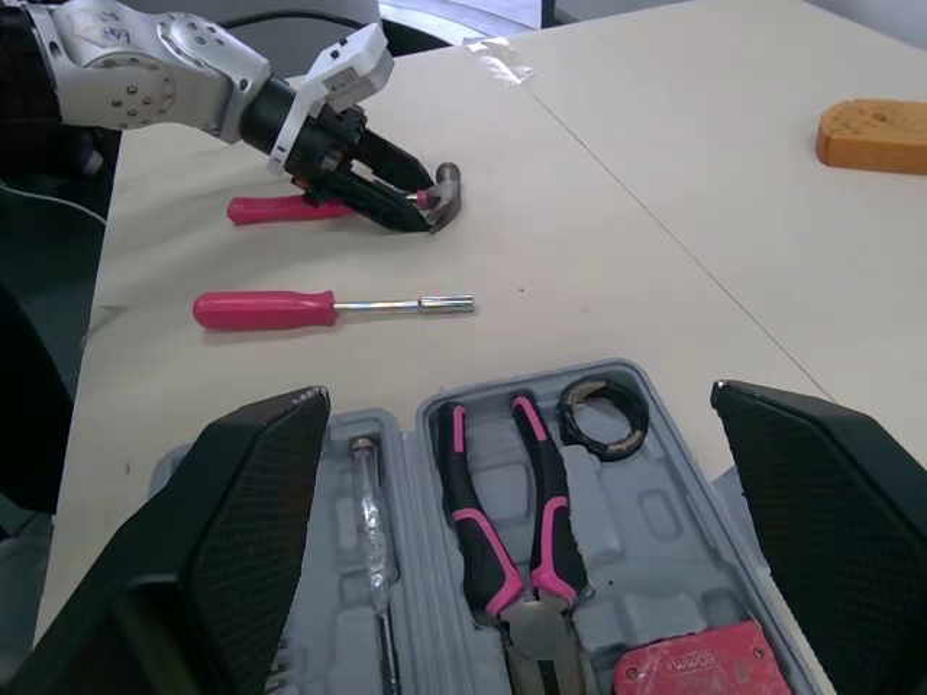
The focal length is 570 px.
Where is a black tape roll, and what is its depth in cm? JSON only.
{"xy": [606, 417], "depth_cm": 28.8}
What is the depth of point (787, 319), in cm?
34.2
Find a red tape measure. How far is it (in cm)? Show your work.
Location: (693, 665)
Endpoints: (620, 657), (774, 657)
Size in the image = 774 − 620 = 154 px
Actual size ≈ 5.4 cm
Depth = focal length × actual size / size in the image = 570 × 5.4 / 154 = 20.0 cm
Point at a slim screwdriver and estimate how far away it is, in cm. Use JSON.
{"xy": [370, 513], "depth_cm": 25.6}
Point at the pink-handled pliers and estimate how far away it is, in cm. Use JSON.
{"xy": [554, 517], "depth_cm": 24.2}
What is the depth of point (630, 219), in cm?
42.1
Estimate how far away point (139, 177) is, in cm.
51.1
